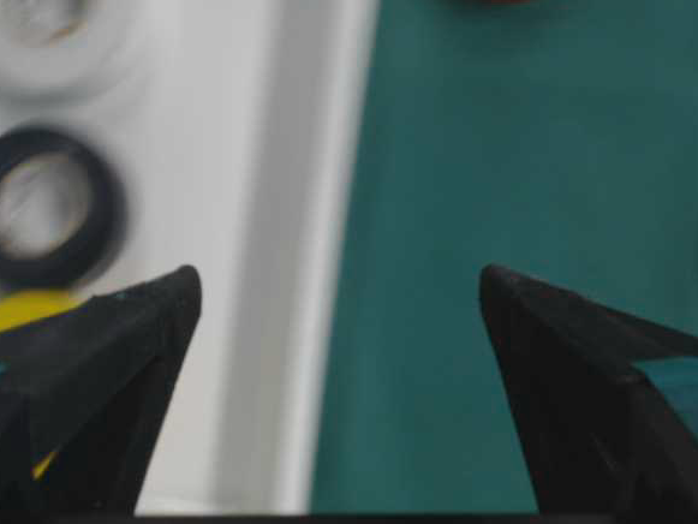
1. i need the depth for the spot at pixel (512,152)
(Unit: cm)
32.8
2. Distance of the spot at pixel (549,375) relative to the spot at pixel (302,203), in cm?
19.1
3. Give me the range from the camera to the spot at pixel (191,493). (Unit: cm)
31.6
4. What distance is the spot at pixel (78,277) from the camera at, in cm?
30.7
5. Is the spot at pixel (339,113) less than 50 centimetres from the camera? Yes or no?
Yes.
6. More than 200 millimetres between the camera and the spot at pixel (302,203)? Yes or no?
Yes.
